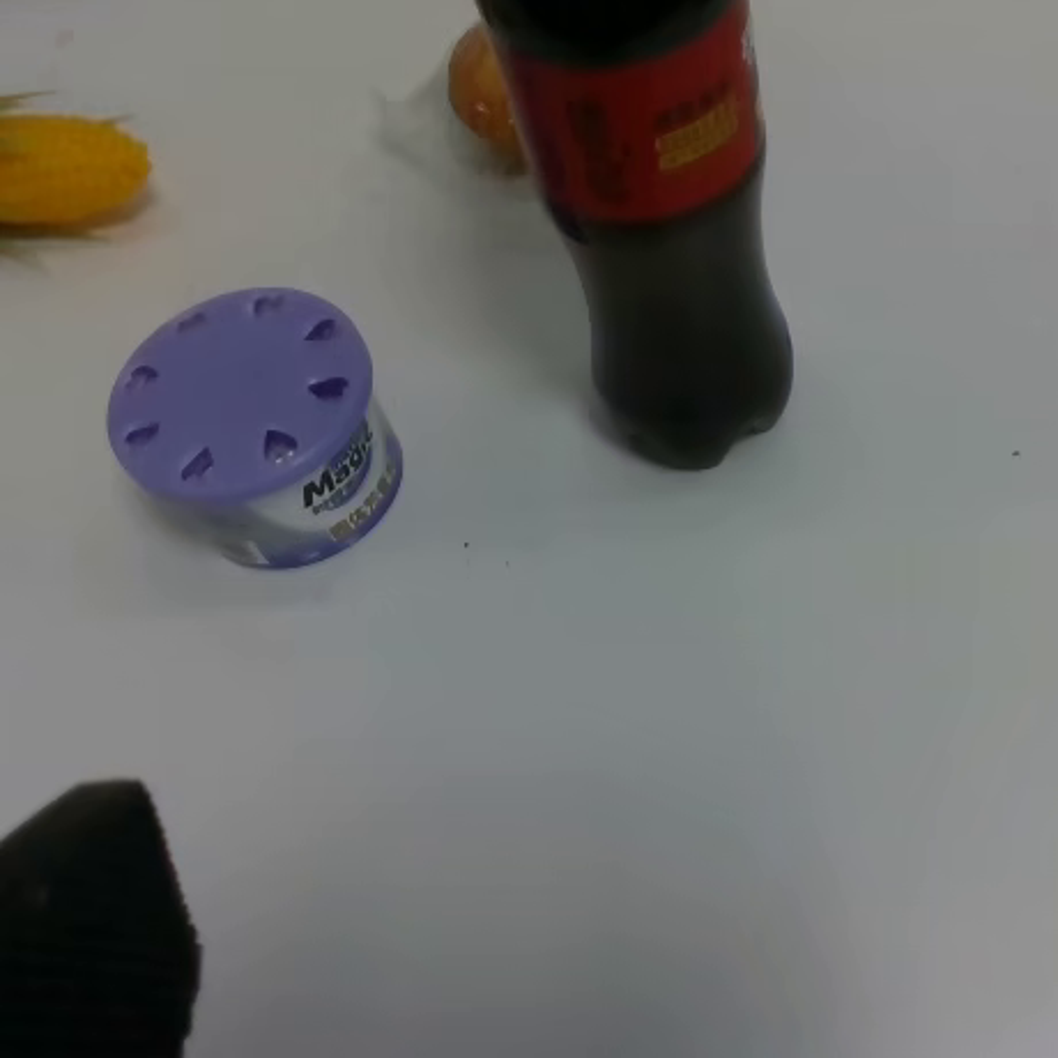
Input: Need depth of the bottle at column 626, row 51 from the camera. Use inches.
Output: about 11.8 inches
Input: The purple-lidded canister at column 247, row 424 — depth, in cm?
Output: about 41.4 centimeters
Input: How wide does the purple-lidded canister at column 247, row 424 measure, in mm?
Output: about 73 millimeters
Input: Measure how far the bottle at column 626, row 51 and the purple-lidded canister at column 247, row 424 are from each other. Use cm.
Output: about 18.2 centimeters
